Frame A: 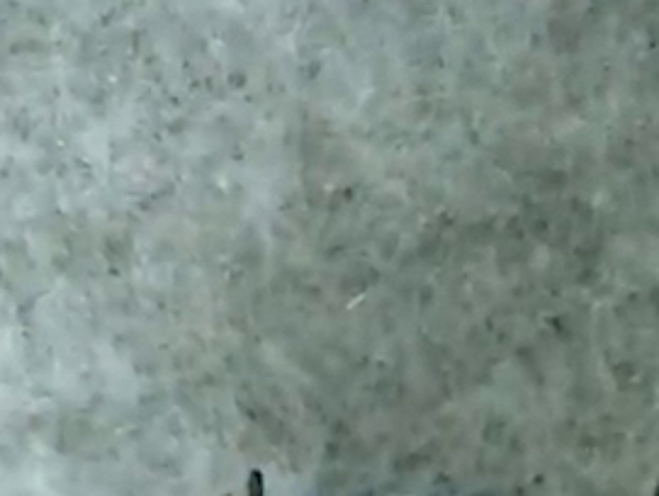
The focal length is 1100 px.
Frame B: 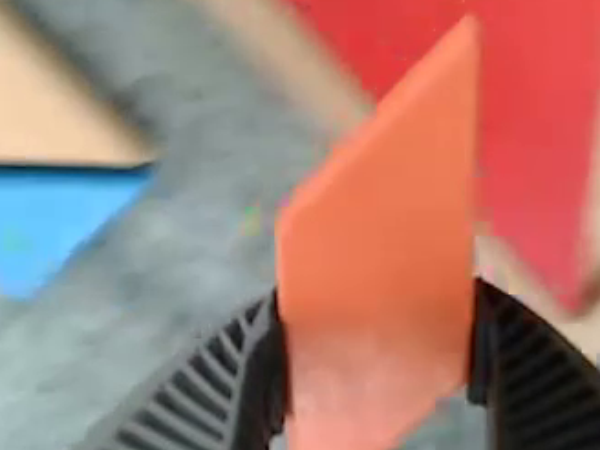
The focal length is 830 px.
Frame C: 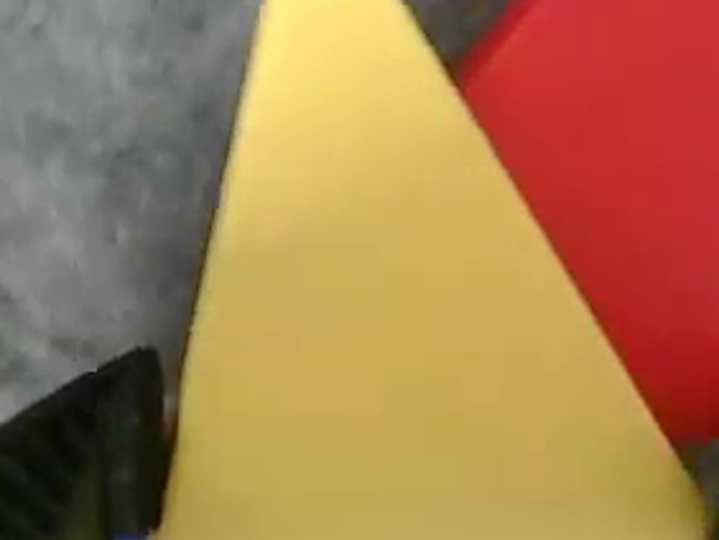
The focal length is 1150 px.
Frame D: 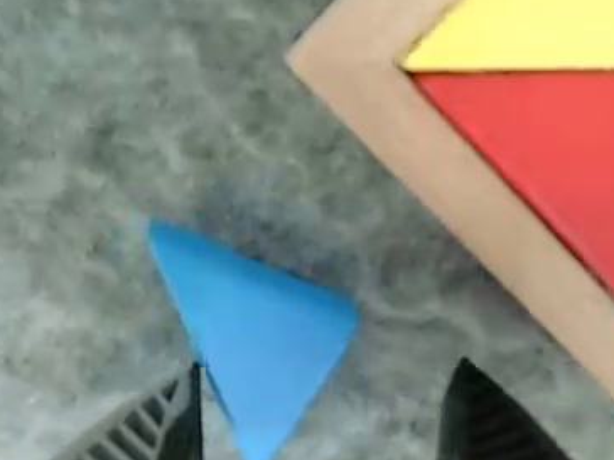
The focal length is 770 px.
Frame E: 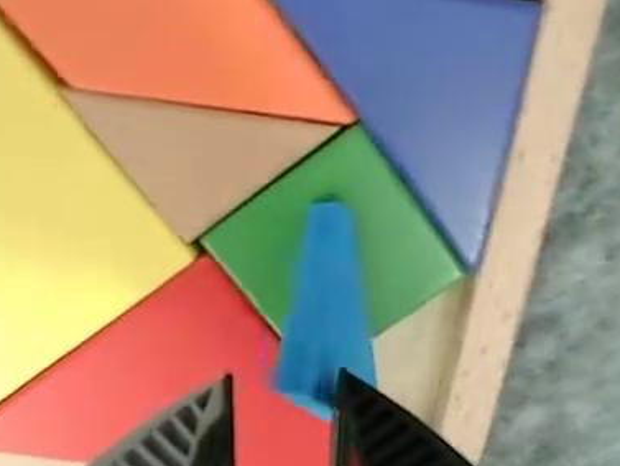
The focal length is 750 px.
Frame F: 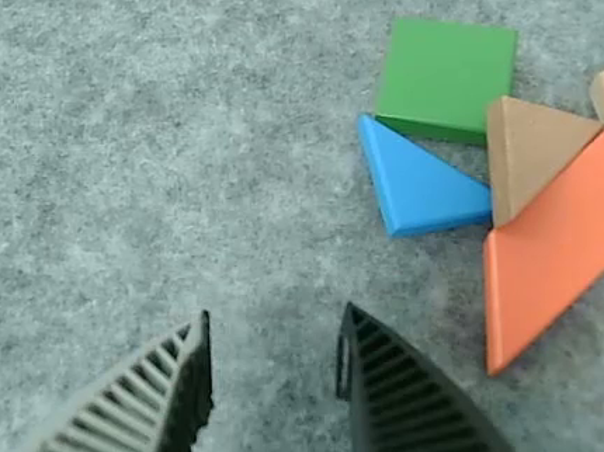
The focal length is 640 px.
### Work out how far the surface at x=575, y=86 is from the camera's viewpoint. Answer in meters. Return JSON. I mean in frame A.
{"estimate_m": 0.137}

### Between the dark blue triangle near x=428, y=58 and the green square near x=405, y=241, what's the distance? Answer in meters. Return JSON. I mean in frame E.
{"estimate_m": 0.031}

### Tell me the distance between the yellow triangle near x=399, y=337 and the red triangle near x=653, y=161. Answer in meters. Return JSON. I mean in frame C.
{"estimate_m": 0.030}

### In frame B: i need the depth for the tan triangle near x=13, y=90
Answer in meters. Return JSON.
{"estimate_m": 0.147}

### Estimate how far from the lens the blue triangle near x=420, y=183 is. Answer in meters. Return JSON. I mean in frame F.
{"estimate_m": 0.156}

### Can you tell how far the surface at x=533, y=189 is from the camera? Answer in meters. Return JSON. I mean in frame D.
{"estimate_m": 0.102}

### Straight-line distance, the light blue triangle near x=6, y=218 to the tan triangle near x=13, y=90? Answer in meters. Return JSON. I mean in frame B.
{"estimate_m": 0.025}

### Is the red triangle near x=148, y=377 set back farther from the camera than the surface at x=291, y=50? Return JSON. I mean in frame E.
{"estimate": true}

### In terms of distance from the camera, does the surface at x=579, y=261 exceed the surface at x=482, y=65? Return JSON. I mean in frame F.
{"estimate": false}

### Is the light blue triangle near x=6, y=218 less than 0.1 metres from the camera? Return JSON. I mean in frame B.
{"estimate": false}

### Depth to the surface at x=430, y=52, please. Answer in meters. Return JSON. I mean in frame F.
{"estimate_m": 0.172}

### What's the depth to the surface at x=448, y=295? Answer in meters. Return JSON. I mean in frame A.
{"estimate_m": 0.136}

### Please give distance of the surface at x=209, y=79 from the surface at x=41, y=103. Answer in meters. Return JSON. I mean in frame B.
{"estimate_m": 0.029}

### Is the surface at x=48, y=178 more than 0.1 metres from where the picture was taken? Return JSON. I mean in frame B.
{"estimate": true}

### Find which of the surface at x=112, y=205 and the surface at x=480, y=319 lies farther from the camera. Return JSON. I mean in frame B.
{"estimate": "surface at x=112, y=205"}

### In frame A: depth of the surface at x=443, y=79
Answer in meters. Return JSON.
{"estimate_m": 0.137}

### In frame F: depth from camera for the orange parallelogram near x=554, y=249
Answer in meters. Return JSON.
{"estimate_m": 0.147}

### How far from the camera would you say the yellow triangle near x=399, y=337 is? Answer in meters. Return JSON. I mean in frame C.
{"estimate_m": 0.110}

